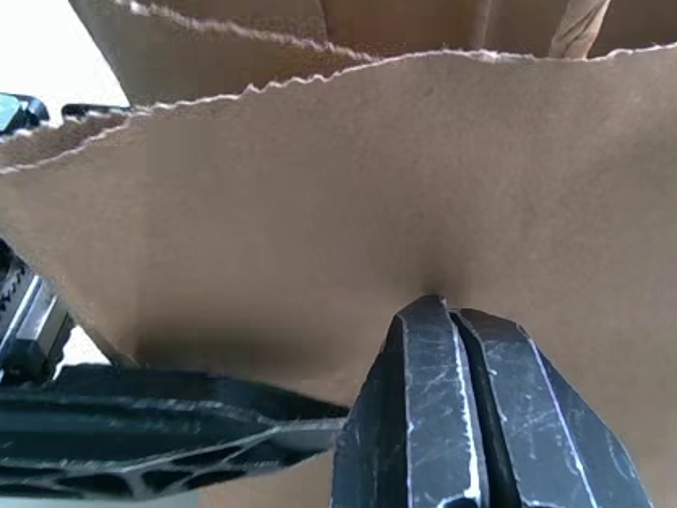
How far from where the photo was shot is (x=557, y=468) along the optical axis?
5.9 centimetres

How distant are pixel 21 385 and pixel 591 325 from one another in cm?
9.7

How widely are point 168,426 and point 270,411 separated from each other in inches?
0.69

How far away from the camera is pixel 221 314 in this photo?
0.105m

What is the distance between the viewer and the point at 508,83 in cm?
7.5

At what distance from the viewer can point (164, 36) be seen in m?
0.098

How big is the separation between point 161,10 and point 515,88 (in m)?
0.053

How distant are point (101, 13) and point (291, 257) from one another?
45 mm

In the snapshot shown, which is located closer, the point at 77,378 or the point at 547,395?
the point at 547,395

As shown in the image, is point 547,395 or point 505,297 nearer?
point 547,395

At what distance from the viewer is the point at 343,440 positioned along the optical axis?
2.64 inches

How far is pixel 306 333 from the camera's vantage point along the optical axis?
0.108m

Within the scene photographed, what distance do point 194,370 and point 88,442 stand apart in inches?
0.78

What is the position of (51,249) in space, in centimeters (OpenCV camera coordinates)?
(-4.0, -0.1, 9.4)

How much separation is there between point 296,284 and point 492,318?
0.102 feet

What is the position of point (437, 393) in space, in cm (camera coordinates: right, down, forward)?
(1.0, 1.5, 6.6)

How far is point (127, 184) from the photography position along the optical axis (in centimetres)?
8.7

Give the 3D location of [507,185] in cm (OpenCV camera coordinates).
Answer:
(2.3, -0.9, 8.5)

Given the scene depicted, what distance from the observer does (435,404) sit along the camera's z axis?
2.55 inches

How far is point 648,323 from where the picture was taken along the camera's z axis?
0.327 ft
